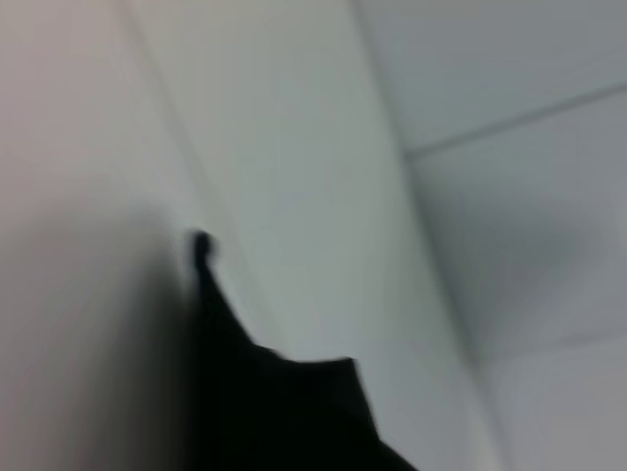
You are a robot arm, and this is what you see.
Prompt: Given point (480, 347) and point (345, 179), return the one closer to the camera. Answer in a sentence.
Response: Point (345, 179) is nearer.

Prompt: What distance separates point (597, 220) from the camera? Use mm. Tell me briefly.
Response: About 965mm from the camera.

Prompt: Of the two, point (473, 65) and point (237, 68), which one is farther back? Tell me briefly.
Response: point (473, 65)

